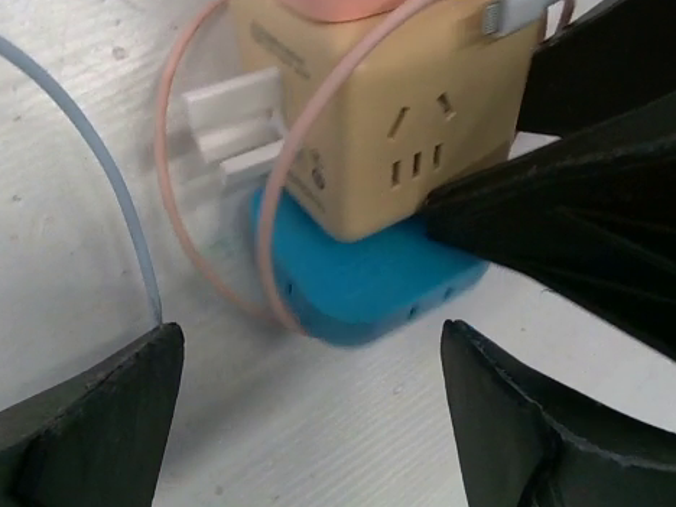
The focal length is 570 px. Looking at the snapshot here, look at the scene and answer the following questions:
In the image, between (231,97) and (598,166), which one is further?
(231,97)

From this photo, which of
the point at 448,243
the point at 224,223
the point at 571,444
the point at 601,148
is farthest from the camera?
the point at 224,223

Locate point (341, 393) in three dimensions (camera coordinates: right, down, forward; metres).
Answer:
(0.001, 0.049, 0.197)

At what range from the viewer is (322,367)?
0.633 feet

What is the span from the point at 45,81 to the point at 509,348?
0.621 feet

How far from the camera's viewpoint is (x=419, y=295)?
149 mm

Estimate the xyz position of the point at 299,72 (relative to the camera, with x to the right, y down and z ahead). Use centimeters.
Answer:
(-0.8, -3.9, 12.1)

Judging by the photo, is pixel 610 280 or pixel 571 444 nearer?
pixel 571 444

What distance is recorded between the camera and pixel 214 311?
174mm

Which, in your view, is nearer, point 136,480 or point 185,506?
point 136,480

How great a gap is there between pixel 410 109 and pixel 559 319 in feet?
0.511

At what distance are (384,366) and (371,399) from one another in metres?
0.013

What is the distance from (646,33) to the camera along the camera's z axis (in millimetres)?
141

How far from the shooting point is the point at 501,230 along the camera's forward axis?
0.433 ft

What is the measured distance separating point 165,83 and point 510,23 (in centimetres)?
9.6

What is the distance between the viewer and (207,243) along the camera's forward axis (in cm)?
17.1

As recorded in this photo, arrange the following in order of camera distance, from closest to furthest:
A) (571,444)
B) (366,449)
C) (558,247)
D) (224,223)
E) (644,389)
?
(571,444) < (558,247) < (224,223) < (366,449) < (644,389)

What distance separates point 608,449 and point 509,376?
36 mm

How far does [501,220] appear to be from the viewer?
0.426ft

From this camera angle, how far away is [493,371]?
104 millimetres

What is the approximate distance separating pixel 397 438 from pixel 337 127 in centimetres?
13.3

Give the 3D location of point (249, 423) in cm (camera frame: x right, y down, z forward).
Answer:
(-2.9, 5.5, 18.3)

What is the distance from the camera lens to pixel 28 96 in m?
0.146
